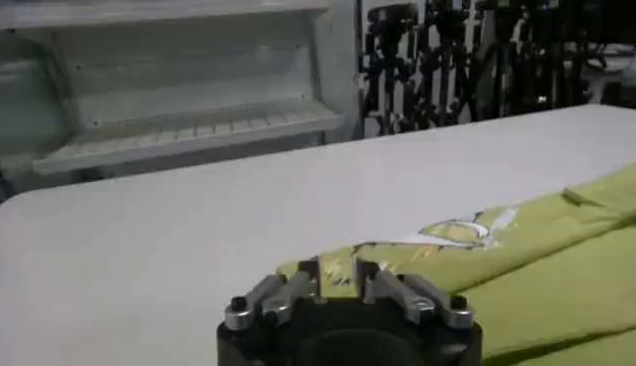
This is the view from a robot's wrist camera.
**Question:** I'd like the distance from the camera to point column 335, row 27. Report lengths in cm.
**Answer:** 104.3

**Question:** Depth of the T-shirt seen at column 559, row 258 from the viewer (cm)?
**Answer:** 28.9

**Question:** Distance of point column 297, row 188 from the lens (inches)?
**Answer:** 18.5

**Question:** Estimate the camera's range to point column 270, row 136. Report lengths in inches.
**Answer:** 41.4

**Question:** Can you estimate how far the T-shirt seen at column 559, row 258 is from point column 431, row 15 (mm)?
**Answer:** 1146

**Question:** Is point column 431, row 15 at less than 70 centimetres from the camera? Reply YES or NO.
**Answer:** NO

